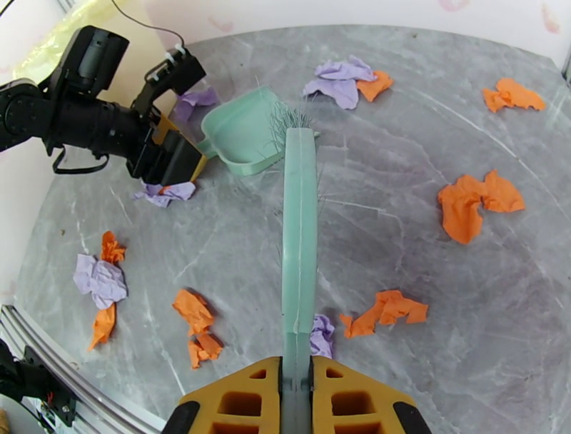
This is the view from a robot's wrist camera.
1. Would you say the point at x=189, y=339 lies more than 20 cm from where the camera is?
yes
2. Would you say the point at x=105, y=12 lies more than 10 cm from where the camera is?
yes
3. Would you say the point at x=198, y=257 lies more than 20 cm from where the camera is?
yes
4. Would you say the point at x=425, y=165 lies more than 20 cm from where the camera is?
yes
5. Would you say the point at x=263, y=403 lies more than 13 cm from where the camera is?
no
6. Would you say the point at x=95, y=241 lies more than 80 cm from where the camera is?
no
